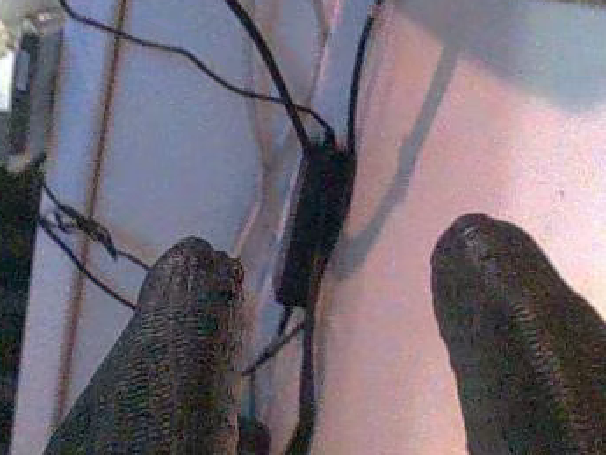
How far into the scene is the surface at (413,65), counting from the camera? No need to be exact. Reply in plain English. The depth is 42 cm.
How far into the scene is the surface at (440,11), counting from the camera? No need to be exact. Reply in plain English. The depth is 40 cm.
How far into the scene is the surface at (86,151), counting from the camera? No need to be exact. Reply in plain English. The depth is 56 cm.
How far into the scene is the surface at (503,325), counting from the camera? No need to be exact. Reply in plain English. The depth is 8 cm.
